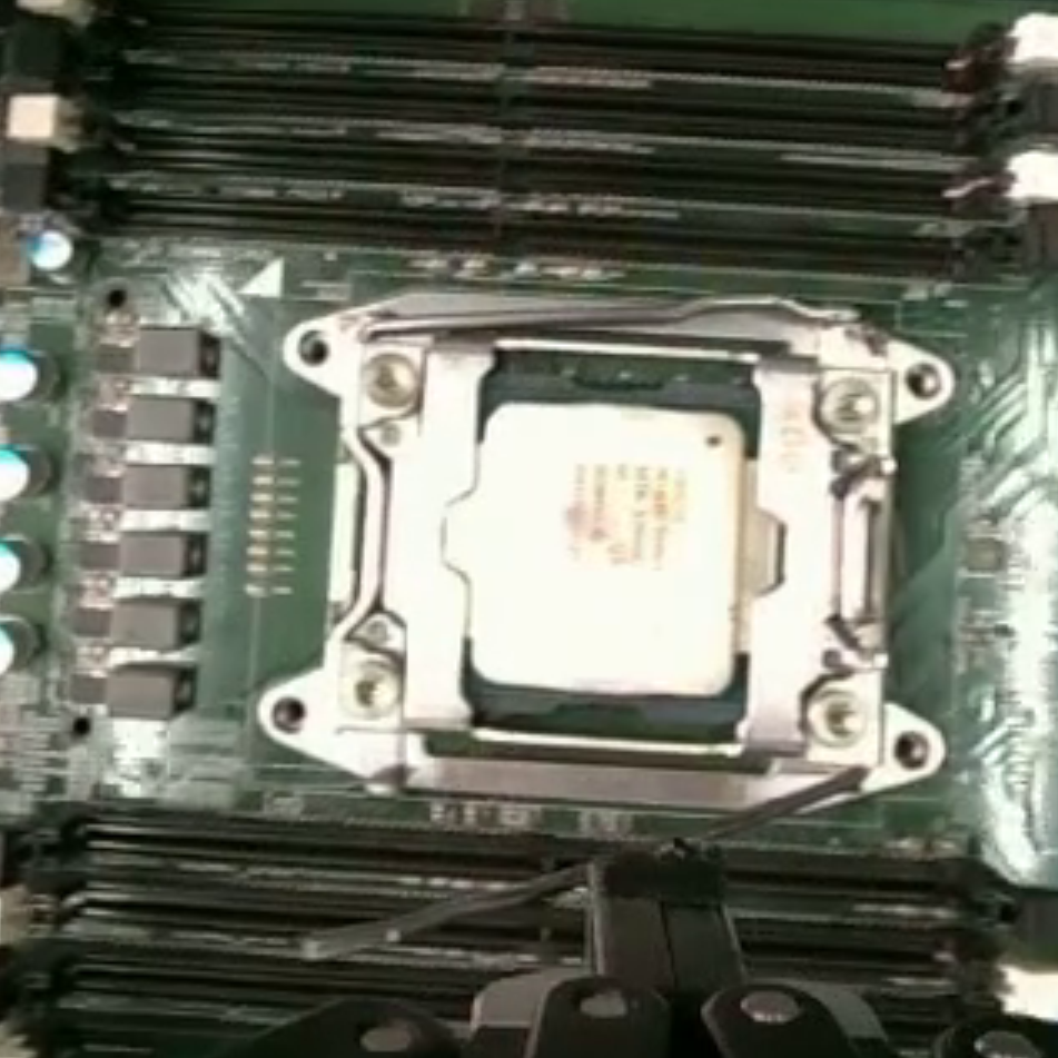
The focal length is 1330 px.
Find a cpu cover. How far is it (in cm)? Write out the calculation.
Pixel: (385, 562)
Endpoints: (597, 802), (610, 305)
Span in pixels = √((610 − 597)² + (802 − 305)²) = 497 px
Physical span ≈ 7.5 cm
Distance from the camera = focal length × physical span ÷ span in pixels = 1330 × 7.5 ÷ 497 = 20.1 cm
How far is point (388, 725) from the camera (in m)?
0.197
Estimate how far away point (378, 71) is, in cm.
20.8
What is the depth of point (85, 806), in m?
0.199
